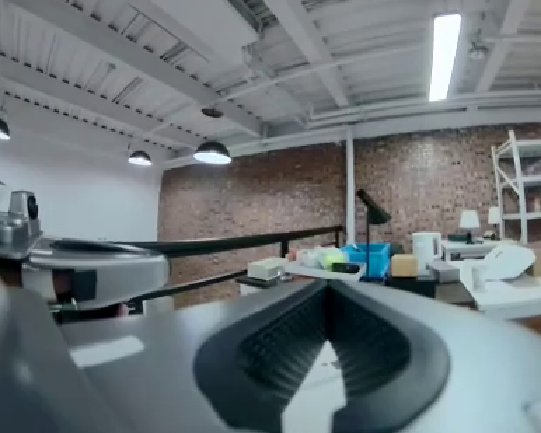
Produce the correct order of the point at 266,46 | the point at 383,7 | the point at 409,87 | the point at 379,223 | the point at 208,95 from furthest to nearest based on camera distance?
the point at 208,95 > the point at 409,87 > the point at 266,46 > the point at 383,7 > the point at 379,223

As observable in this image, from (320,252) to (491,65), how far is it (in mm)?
2480

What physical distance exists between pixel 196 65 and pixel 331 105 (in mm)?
2059

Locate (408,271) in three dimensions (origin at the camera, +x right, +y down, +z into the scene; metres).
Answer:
(0.570, 0.258, 0.774)

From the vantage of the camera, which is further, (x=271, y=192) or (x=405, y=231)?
(x=271, y=192)

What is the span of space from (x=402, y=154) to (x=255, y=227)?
280.6cm

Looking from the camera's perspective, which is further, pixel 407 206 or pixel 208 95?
pixel 208 95

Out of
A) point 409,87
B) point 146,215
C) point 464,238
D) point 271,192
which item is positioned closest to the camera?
point 464,238

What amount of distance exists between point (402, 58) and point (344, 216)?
230.9 centimetres

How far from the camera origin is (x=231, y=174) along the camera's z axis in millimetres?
4428

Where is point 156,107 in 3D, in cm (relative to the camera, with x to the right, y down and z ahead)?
(-221.0, -188.8, 352.5)

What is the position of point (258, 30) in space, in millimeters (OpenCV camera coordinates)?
(-210, -1656, 1501)

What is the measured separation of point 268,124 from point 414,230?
3220 mm

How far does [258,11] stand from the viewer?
4.695 ft

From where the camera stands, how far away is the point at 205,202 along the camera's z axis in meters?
4.88

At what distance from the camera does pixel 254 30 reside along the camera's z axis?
1.42 m

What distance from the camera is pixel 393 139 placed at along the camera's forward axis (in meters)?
2.55

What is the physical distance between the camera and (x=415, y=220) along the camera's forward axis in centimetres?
238.4

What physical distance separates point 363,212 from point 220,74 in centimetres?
278.4

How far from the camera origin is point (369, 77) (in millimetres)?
2136

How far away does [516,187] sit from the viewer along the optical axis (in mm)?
1291

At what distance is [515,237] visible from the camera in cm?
151.5

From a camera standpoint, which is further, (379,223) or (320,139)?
(320,139)
